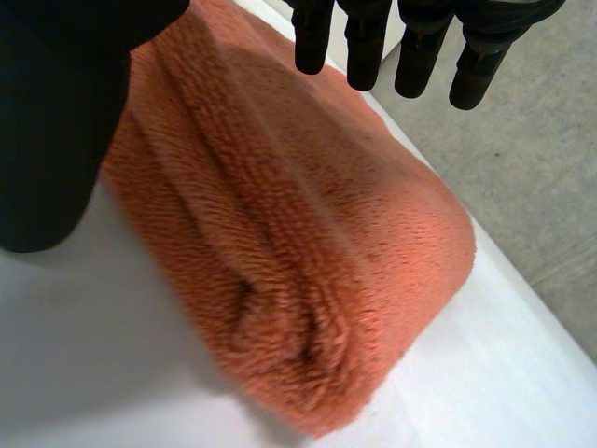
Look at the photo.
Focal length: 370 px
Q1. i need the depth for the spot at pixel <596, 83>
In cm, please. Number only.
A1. 57.4

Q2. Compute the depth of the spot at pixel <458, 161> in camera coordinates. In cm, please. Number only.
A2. 70.4

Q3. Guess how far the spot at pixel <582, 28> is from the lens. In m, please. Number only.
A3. 0.600

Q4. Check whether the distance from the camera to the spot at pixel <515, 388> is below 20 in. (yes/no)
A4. yes

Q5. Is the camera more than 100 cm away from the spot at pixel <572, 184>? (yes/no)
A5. no

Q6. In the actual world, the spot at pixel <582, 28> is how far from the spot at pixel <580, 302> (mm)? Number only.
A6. 445

